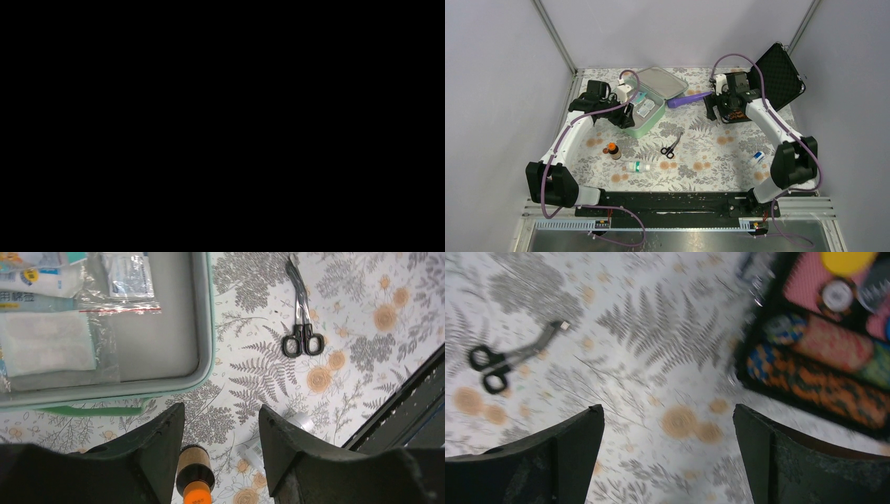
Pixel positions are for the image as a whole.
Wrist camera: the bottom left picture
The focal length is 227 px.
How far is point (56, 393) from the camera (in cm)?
22.8
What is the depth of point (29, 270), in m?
0.226
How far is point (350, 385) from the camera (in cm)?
35.6
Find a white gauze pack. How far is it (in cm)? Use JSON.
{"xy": [47, 344], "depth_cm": 24.4}
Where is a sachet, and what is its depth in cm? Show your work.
Position in the image: (128, 275)
Edges: (107, 276), (150, 274)
Span in the image = sqrt((150 - 107)**2 + (276 - 274)**2) = 43 px
True span ~ 4.8 cm
Depth = focal length * true span / span in the image = 227 * 4.8 / 43 = 25.3 cm
